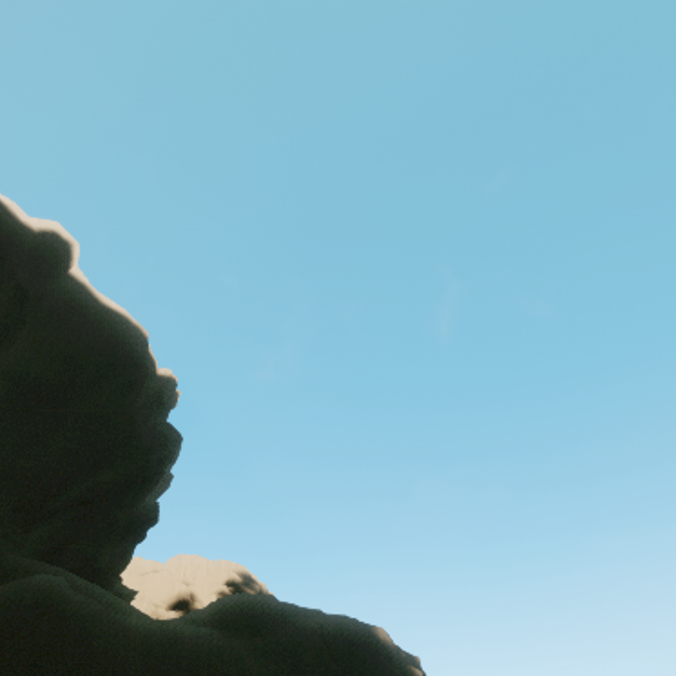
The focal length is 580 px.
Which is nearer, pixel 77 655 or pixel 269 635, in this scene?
pixel 77 655

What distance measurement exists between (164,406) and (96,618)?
22462 mm

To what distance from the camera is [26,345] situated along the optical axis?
32.0 metres

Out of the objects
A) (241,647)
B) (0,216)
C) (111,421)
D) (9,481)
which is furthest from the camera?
(111,421)

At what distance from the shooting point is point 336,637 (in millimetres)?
23594

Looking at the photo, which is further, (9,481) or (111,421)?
(111,421)

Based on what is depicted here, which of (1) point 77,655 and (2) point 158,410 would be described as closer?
(1) point 77,655

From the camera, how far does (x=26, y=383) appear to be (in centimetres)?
3112

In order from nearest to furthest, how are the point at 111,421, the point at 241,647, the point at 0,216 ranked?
1. the point at 241,647
2. the point at 0,216
3. the point at 111,421

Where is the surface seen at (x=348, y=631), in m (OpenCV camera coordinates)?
(0.54, 12.32, 23.80)

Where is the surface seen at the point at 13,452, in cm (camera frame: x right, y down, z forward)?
(-1577, 570, 2941)

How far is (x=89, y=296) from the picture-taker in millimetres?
35328

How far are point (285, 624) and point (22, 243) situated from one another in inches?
920

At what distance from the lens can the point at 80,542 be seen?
102 feet

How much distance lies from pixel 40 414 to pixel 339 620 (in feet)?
60.7

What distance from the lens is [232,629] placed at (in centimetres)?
2561

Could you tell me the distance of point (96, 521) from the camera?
3161cm

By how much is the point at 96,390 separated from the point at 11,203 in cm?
1071

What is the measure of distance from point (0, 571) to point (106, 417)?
37.3 feet

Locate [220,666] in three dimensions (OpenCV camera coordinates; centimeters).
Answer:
(-427, 1218, 2134)

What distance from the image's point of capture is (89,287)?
3535cm

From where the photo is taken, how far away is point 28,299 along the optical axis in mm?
31548

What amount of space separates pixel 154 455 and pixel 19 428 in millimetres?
9618
